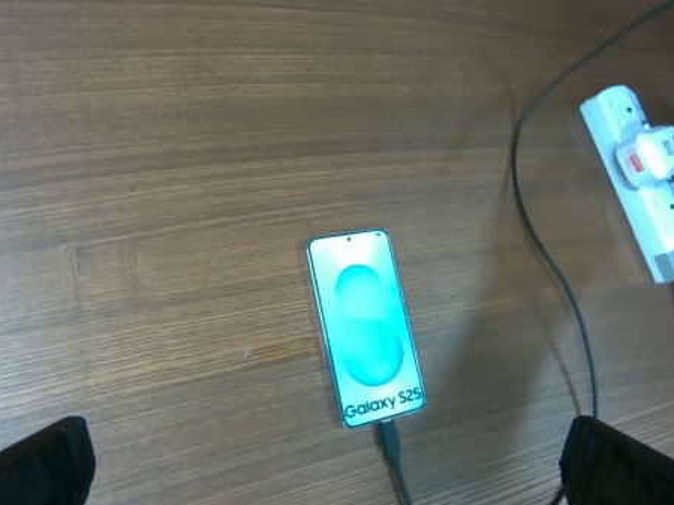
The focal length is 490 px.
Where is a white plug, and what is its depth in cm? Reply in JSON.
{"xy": [652, 155], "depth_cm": 44.9}
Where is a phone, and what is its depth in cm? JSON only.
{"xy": [366, 322], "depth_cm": 37.8}
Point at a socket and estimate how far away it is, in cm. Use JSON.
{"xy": [662, 224], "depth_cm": 47.9}
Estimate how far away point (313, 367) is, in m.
0.366
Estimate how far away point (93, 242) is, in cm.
33.6
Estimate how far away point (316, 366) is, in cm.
36.7
